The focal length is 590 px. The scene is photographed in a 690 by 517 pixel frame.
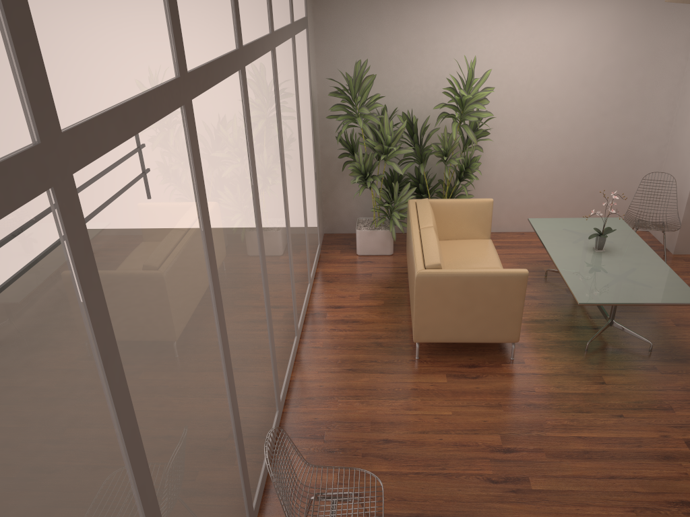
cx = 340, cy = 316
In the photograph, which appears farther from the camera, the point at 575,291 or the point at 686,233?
the point at 686,233

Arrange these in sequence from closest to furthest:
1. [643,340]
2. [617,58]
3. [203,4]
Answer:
[203,4] → [643,340] → [617,58]

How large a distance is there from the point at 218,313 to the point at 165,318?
0.64 metres

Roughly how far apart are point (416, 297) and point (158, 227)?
2.95 meters

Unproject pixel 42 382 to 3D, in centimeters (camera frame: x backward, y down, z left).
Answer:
(-133, 15, 66)

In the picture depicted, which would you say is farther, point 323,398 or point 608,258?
point 608,258

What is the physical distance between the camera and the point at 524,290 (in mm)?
4597

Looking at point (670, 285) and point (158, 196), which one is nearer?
point (158, 196)

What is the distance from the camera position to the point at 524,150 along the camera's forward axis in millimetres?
6855

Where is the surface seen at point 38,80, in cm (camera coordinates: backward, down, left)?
(-130, -51, 66)

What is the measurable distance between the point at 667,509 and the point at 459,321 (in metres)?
1.93

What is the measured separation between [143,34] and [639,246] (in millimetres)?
4924

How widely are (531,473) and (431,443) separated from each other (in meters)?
0.67

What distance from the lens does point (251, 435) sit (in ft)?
11.2

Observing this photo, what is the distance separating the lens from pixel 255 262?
138 inches

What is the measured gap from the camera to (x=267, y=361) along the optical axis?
3.88 meters

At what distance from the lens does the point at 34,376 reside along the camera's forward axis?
4.24ft

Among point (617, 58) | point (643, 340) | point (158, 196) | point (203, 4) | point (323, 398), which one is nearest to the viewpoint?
point (158, 196)

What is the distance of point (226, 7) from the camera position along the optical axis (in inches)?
112

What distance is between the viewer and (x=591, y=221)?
6.05 m

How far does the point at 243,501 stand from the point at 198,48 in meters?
2.24

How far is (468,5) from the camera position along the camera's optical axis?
6.17m

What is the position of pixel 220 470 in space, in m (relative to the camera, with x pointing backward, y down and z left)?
(-2.76, 0.72, 0.56)
